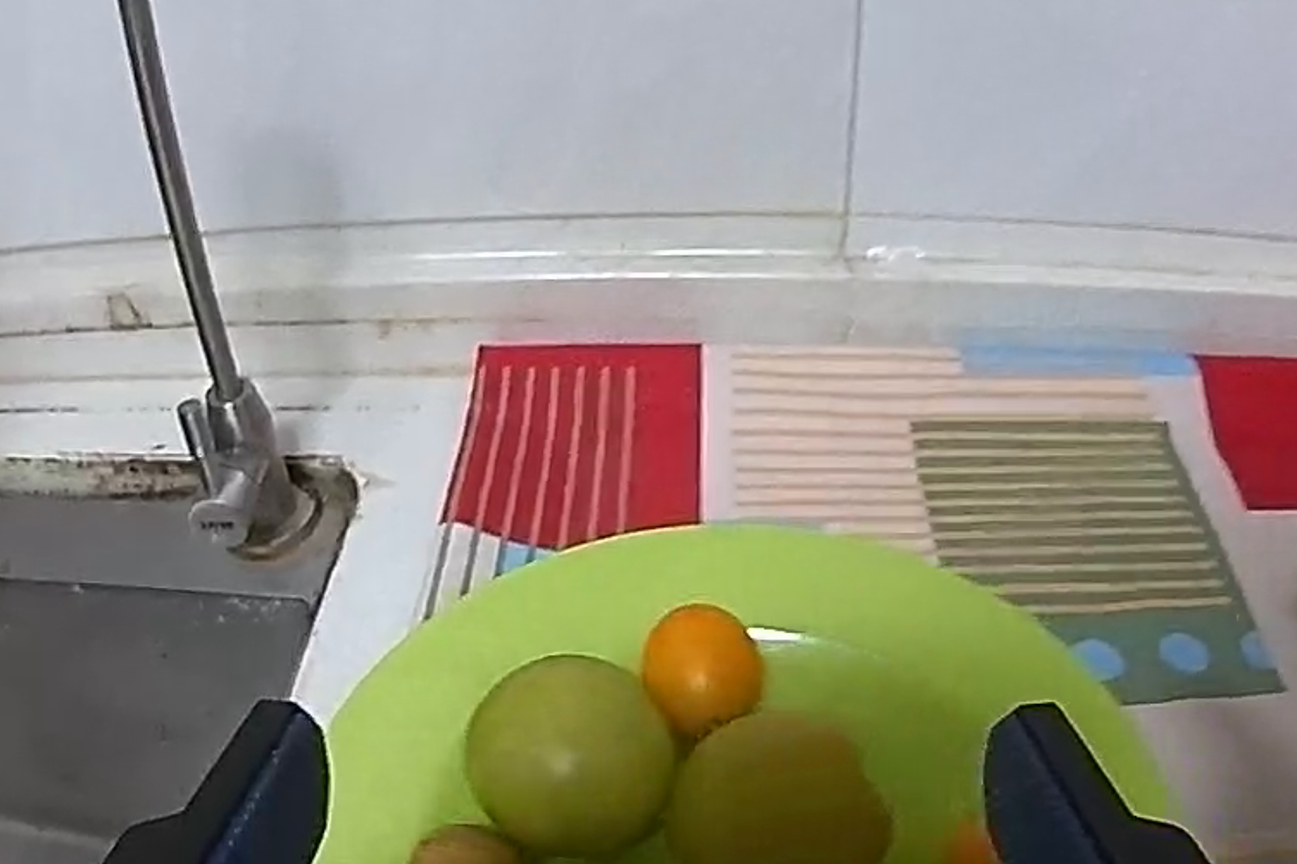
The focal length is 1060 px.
Direction check: does moving the large green fruit near 566,742 to the green plate near 883,640 mean going left or right in the image? Answer: right
Is the width of the large green fruit near 566,742 over 30 millimetres? Answer: yes
